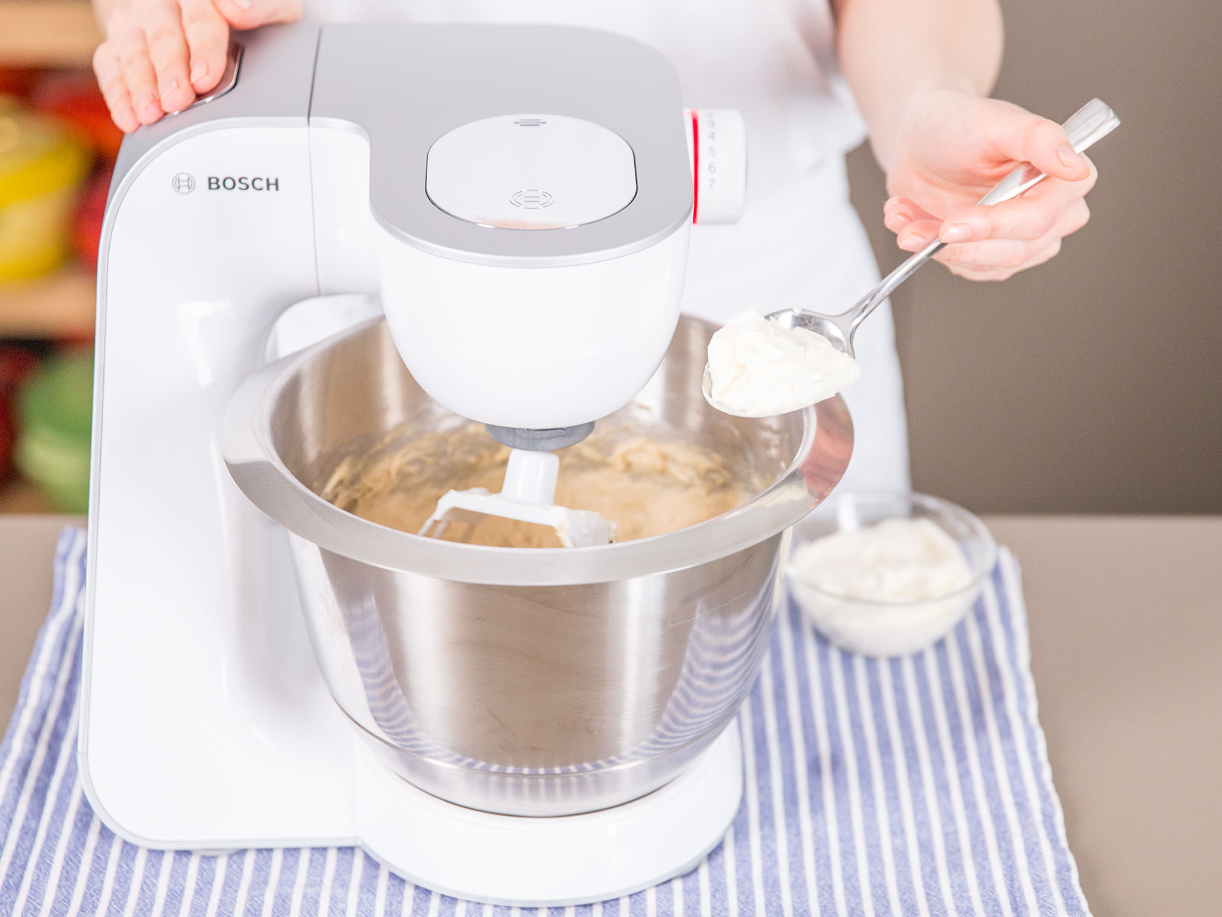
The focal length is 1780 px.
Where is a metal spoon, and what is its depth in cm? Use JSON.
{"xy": [1002, 191], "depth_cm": 69.6}
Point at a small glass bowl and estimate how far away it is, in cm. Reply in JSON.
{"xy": [891, 615], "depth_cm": 85.1}
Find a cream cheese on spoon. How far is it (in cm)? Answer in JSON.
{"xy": [774, 367], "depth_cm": 64.0}
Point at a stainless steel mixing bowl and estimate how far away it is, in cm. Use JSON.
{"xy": [525, 615], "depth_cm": 63.0}
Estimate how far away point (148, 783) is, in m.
0.74
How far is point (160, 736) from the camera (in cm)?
73.8
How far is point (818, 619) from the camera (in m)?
0.88
